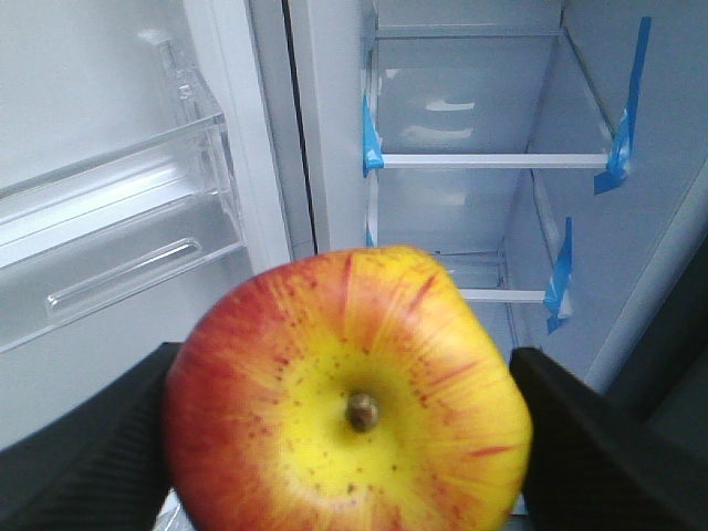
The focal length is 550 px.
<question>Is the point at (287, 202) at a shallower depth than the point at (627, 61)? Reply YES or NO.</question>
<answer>YES</answer>
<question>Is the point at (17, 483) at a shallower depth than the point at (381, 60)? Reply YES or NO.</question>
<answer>YES</answer>
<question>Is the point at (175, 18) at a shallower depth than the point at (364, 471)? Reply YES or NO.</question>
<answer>NO</answer>
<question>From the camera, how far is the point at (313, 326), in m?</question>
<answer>About 0.094 m</answer>
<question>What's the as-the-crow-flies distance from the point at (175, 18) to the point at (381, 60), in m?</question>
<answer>About 0.665 m</answer>
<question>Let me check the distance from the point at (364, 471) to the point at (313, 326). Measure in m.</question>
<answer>About 0.025 m</answer>
